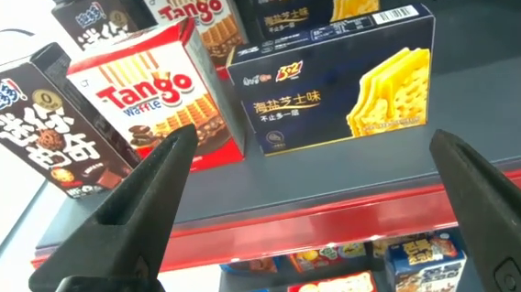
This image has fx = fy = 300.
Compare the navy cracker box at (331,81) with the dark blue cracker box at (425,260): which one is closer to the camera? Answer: the navy cracker box
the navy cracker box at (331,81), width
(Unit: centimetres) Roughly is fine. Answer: 10 centimetres
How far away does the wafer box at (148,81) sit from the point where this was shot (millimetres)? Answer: 227 millimetres
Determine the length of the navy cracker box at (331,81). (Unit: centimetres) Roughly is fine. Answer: 16 centimetres
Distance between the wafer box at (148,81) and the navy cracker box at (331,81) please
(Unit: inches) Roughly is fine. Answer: 6 inches
